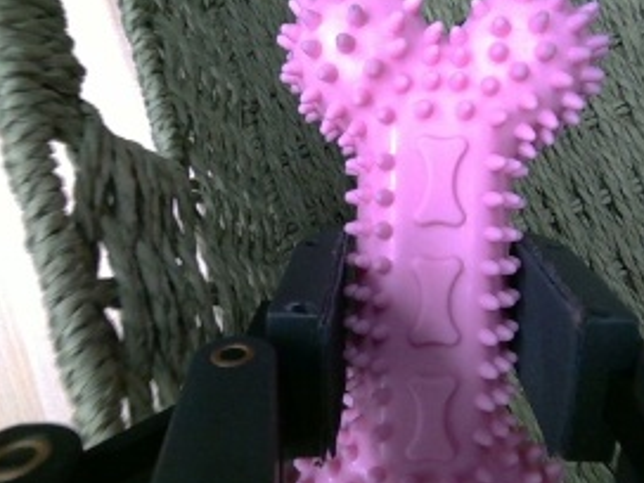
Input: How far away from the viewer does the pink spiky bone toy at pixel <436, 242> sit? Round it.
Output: 8 cm
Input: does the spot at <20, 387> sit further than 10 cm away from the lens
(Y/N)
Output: Y
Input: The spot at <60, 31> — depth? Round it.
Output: 10 cm
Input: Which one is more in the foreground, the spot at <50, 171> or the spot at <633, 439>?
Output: the spot at <633, 439>
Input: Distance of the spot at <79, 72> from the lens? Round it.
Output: 10 cm
